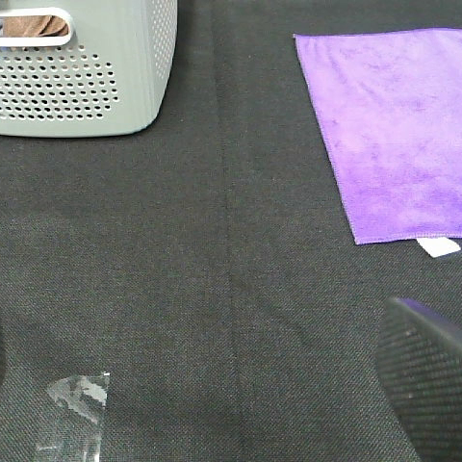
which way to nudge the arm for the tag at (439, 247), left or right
Right.
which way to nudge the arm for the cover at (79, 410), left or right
Left.
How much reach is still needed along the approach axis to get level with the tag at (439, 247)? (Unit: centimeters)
27.2 cm.
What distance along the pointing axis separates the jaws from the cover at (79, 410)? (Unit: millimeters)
159 mm.
